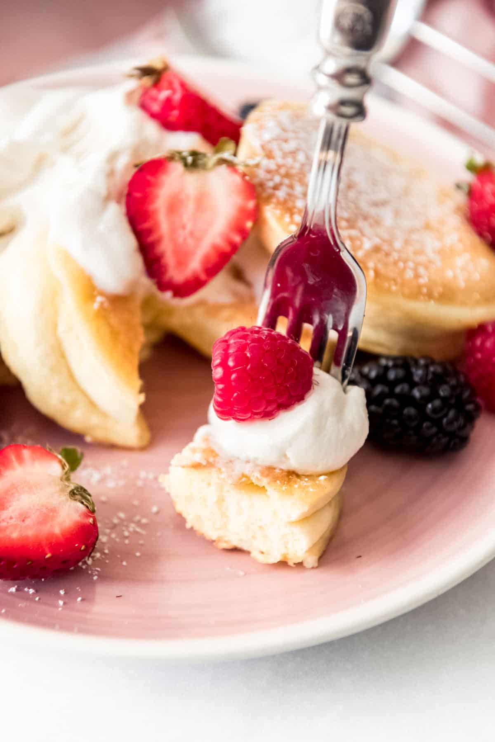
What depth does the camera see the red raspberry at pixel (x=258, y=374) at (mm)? About 223 millimeters
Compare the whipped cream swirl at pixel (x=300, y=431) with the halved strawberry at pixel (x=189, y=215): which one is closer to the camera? The whipped cream swirl
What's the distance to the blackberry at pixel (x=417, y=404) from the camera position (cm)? About 25.9 centimeters
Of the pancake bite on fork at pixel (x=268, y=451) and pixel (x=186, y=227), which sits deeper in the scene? Pixel (x=186, y=227)
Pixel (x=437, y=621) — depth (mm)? About 233 millimeters
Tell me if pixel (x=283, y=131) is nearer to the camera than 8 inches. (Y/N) N
